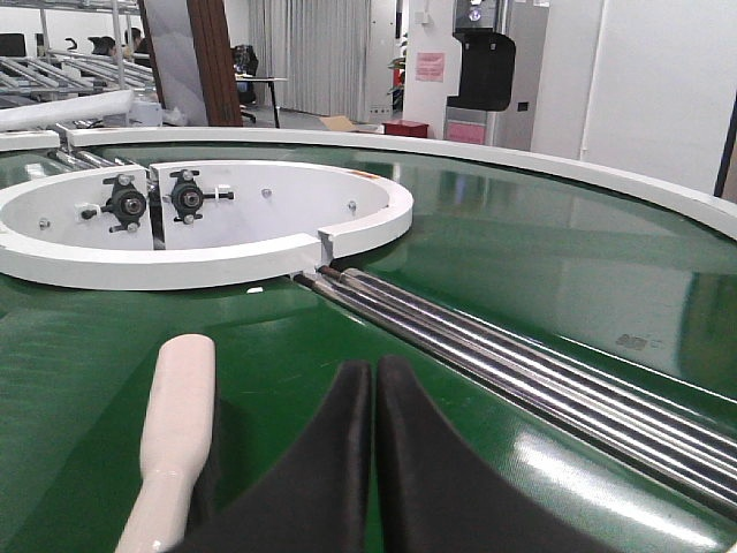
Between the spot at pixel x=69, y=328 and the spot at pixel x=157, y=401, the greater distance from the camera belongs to the spot at pixel x=69, y=328.
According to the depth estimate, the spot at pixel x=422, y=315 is five hundred ninety-seven millimetres from the camera.
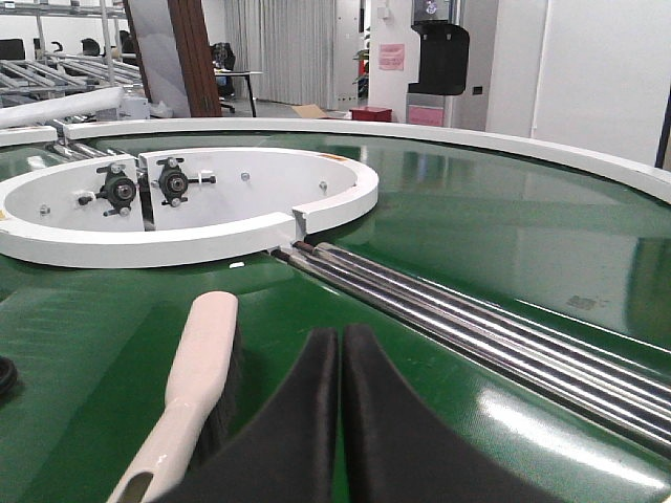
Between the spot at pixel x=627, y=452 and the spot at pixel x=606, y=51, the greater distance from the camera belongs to the spot at pixel x=606, y=51.
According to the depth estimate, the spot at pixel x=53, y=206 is nine hundred nineteen millimetres from the camera.
